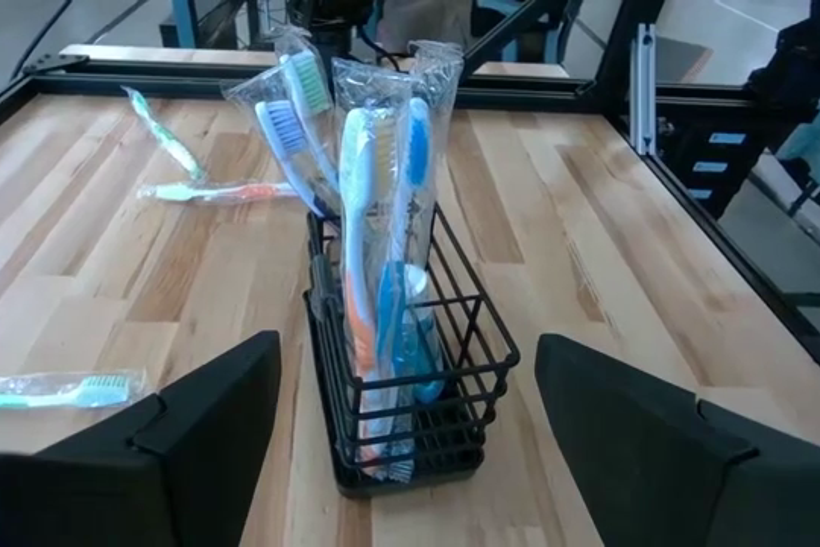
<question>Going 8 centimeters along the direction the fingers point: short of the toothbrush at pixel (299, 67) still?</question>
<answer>yep</answer>
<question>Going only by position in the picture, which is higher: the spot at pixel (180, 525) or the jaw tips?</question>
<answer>the jaw tips</answer>
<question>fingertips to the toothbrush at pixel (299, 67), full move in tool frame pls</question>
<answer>0.041 meters to the left, 0.069 meters up, 0.143 meters forward</answer>
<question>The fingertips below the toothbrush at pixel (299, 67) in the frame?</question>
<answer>yep</answer>
